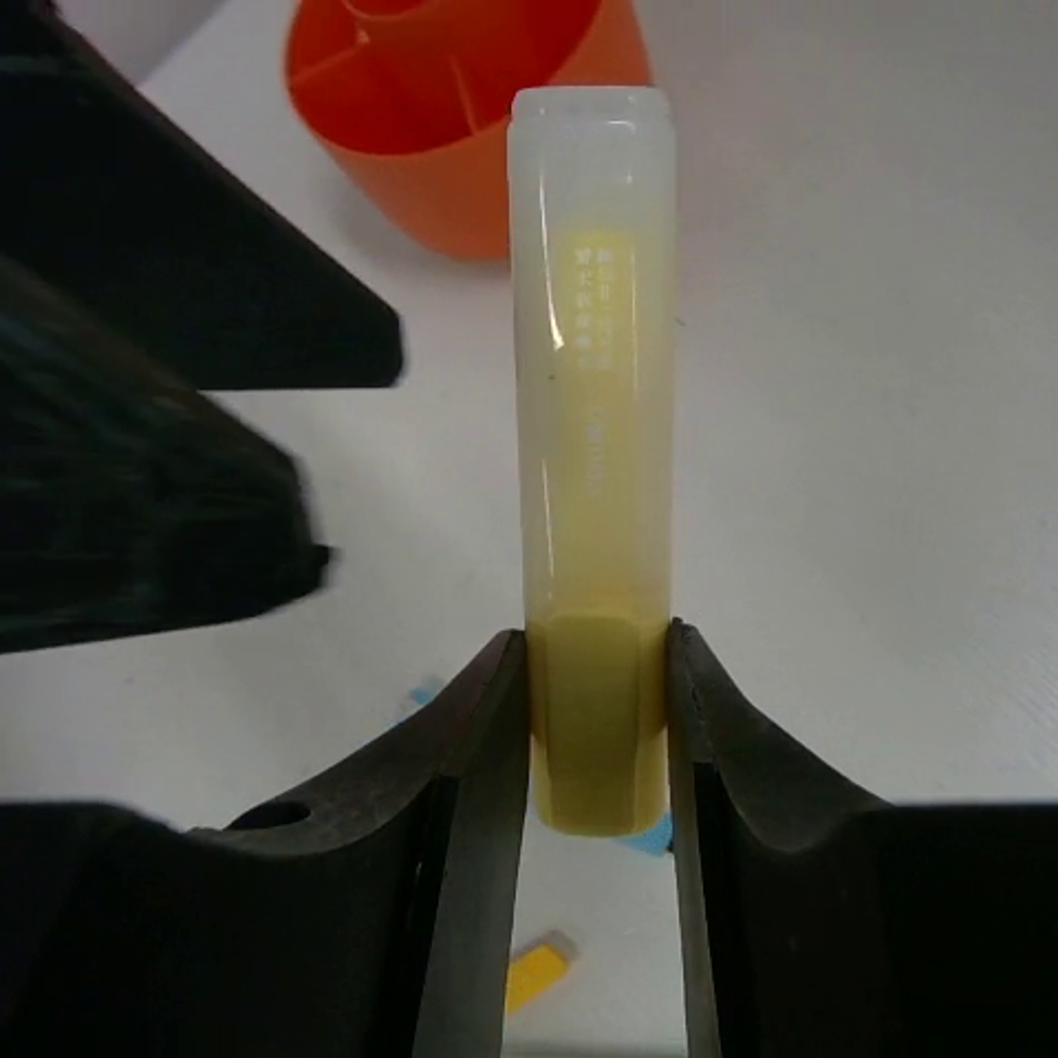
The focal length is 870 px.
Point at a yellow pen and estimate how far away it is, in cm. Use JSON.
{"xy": [591, 148], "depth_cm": 12.7}
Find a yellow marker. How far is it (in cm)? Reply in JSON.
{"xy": [536, 968], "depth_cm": 32.1}
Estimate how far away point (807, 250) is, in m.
0.382
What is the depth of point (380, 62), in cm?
36.1
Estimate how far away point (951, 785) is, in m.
0.307
